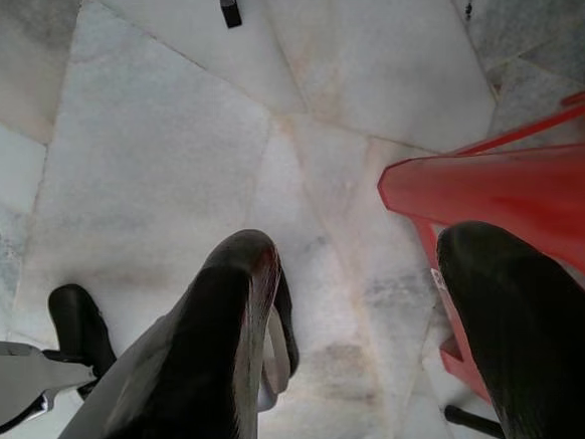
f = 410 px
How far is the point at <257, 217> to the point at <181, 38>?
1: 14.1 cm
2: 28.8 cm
2
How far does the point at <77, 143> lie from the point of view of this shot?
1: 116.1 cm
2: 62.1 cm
2
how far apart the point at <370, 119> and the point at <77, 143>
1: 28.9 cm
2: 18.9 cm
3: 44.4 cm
3
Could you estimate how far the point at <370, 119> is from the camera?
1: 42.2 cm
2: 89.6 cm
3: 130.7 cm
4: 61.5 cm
4
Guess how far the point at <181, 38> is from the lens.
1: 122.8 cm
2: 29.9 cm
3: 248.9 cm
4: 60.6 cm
4
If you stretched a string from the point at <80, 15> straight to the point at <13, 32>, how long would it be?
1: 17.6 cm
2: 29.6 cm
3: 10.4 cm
3
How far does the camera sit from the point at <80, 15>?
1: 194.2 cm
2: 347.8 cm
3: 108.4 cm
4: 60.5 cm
4
